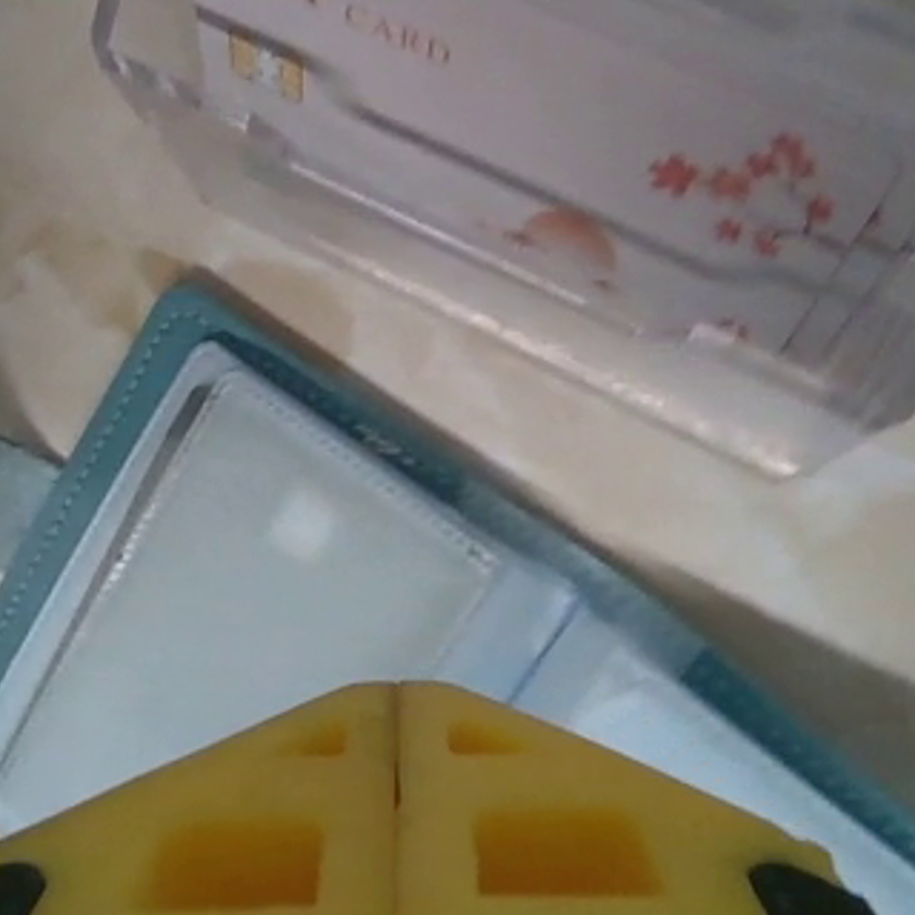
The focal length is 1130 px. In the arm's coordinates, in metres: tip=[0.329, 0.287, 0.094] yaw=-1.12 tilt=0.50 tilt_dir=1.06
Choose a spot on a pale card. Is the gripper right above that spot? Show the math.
Pale card: pixel (567, 147)
Where the gripper would land: (558, 523)
Error right in the image ≈ 0.007 m
Error up in the image ≈ 0.053 m
Image right, in the arm's axes = (cos(yaw), sin(yaw)) = (cos(-1.12), sin(-1.12)) = (0.436, -0.900)
Image up, in the arm's axes = (-sin(yaw), cos(yaw)) = (0.900, 0.436)
Move = error right × image right + error up × image up = 0.007 × (0.436, -0.900) + 0.053 × (0.900, 0.436) = (0.051, 0.017) m
Goal = tip + move = (0.329, 0.287) + (0.051, 0.017) = (0.380, 0.304) m
Distance to move = √(0.051² + 0.017²) = 0.054 m
Lined up (within 0.02 m)? 0.054 ≥ 0.02, so no
